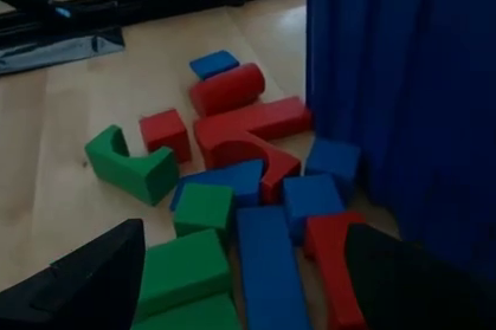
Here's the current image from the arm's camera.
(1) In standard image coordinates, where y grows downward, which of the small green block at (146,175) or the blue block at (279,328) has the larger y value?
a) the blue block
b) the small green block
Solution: a)
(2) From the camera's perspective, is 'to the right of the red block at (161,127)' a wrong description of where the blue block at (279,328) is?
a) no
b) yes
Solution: a)
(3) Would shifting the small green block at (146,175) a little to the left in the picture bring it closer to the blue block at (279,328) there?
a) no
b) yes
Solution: a)
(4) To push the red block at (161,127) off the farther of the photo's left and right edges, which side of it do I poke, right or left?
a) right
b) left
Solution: b)
